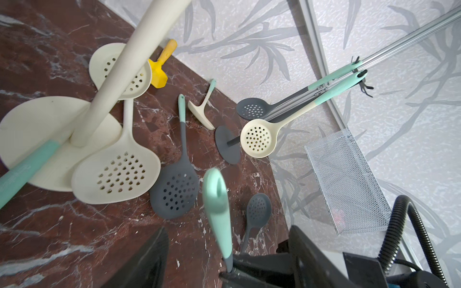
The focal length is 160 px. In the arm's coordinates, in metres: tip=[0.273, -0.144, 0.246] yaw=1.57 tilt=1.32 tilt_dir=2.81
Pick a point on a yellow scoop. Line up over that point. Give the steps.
Yellow scoop: at (159, 76)
Where the gripper would land: (85, 262)
Gap right in the image ~ -0.021 m (as if seen from straight overhead; perspective puts the point's pixel right of the landing spot)
Gap up in the image ~ 0.368 m
Image right, in the arm's axes = (cos(yaw), sin(yaw)) = (cos(1.57), sin(1.57)) = (0.001, 1.000)
Image up, in the arm's axes = (-sin(yaw), cos(yaw)) = (-1.000, 0.001)
Move = gap right * image right + gap up * image up = -0.021 * (0.001, 1.000) + 0.368 * (-1.000, 0.001) = (-0.368, -0.021) m
Goal = tip + move = (0.273, -0.144) + (-0.368, -0.021) = (-0.095, -0.165) m
Length of the move = sqrt((-0.368)**2 + (-0.021)**2) = 0.369 m
Already lined up (within 0.02 m)? 0.369 >= 0.02, so no
